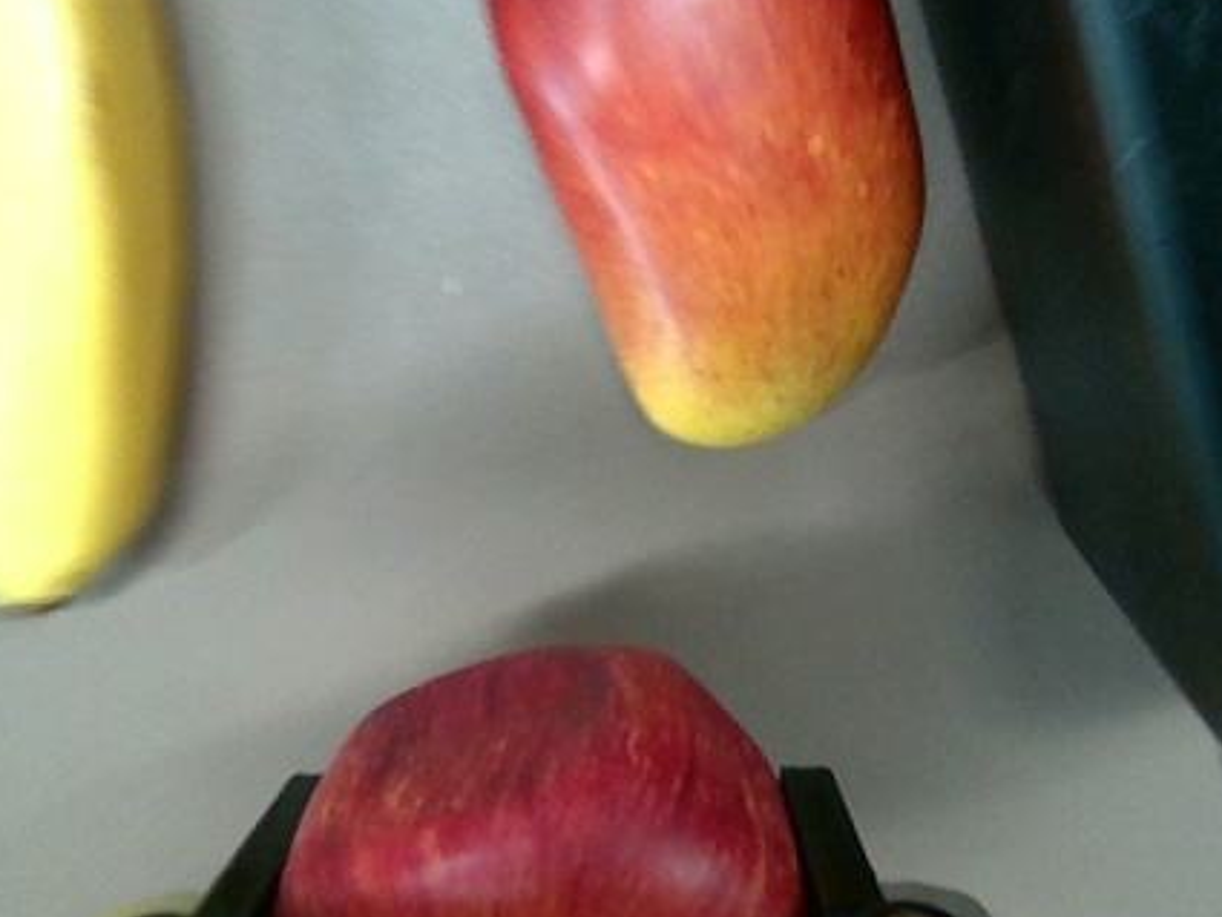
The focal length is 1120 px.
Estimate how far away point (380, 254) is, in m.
0.22
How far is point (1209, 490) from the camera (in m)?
0.13
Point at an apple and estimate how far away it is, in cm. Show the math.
Location: (544, 878)
Endpoints: (286, 862), (797, 862)
Apparent size = 797 - 286 = 511 px
Real size ≈ 5.8 cm
Depth = focal length × real size / apparent size = 1120 × 5.8 / 511 = 12.7 cm
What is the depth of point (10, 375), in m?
0.19
